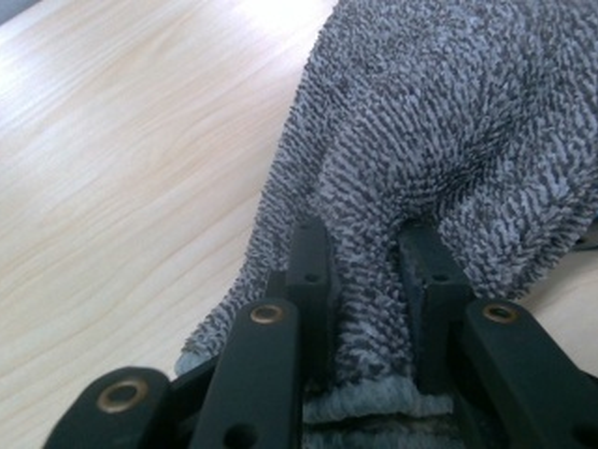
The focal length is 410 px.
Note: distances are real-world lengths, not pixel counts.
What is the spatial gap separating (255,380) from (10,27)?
32.8 centimetres

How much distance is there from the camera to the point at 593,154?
8.9cm

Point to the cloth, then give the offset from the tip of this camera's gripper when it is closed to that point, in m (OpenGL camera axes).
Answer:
[484, 141], offset (0.030, 0.028, 0.016)

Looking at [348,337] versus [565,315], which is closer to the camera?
[348,337]

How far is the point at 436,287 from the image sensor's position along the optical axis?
7.3 centimetres

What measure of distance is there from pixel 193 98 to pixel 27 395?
152 millimetres

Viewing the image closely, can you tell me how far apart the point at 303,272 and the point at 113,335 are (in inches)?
4.96

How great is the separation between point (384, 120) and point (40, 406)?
17.2cm

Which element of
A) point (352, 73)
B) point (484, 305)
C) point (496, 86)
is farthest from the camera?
point (352, 73)

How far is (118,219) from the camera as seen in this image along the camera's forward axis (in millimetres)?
193

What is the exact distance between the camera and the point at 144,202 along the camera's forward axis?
7.60 inches

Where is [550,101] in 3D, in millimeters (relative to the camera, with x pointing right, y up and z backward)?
(61, 30, -95)

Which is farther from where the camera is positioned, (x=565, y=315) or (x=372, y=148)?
(x=565, y=315)

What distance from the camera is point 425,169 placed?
0.095m

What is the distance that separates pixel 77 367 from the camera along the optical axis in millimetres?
169

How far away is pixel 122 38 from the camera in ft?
0.803

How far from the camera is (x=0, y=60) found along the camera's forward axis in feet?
0.874

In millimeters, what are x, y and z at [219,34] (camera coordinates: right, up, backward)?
(-44, 105, -225)
